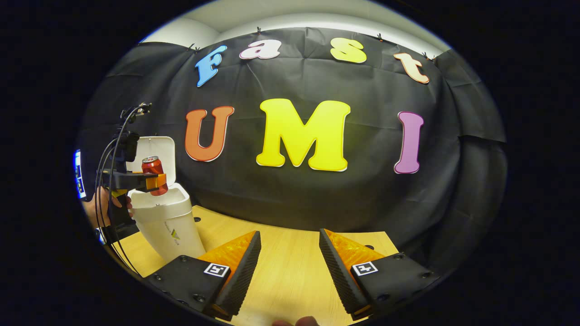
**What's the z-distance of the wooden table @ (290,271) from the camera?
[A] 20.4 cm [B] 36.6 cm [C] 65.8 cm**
B

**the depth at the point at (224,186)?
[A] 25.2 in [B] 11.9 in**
A

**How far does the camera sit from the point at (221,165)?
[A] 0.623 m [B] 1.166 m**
A

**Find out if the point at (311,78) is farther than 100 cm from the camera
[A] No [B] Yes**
A

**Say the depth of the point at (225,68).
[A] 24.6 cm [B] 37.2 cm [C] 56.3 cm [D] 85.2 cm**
C

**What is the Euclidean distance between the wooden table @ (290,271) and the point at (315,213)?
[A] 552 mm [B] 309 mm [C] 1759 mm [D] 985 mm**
B

